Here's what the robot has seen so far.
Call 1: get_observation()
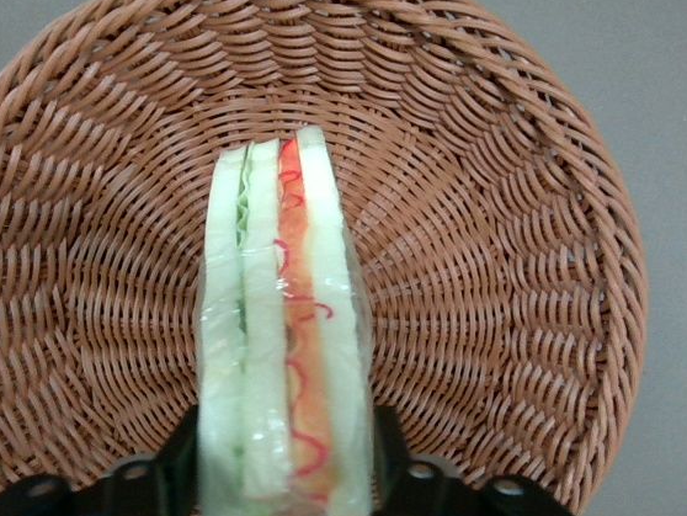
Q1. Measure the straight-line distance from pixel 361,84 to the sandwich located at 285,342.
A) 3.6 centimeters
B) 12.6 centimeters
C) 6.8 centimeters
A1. B

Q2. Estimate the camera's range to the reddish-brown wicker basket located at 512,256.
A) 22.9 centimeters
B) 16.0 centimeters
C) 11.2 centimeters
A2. A

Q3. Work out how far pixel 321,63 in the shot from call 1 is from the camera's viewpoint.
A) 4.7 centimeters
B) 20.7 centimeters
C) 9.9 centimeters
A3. B

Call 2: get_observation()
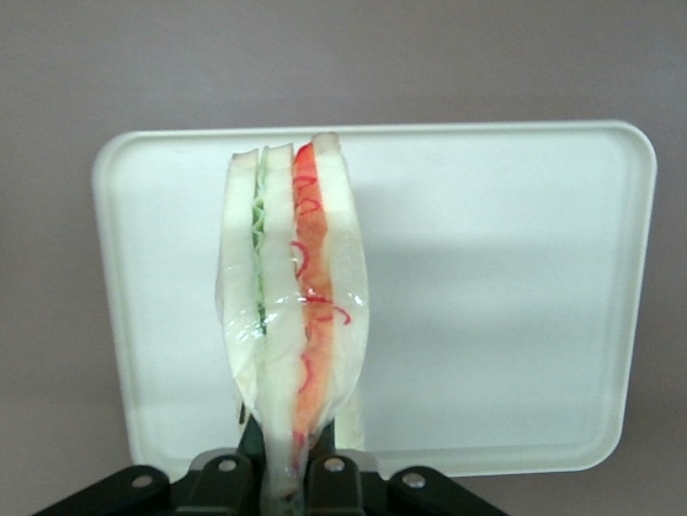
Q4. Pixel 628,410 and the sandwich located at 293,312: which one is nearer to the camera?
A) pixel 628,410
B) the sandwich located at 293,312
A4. B

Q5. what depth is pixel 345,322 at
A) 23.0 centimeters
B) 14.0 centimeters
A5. B

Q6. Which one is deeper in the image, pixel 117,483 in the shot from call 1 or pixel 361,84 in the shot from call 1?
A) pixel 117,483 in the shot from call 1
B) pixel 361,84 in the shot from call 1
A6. B

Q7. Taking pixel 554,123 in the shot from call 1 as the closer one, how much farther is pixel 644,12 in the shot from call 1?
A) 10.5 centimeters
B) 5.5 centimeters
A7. B

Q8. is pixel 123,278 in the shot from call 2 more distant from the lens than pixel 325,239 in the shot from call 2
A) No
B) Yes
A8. B

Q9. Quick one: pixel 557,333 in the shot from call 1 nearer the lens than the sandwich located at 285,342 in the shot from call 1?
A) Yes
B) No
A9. B

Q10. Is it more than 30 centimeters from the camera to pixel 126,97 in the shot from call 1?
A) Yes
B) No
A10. B

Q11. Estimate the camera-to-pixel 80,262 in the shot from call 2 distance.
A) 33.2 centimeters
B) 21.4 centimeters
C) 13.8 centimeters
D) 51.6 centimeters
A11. A

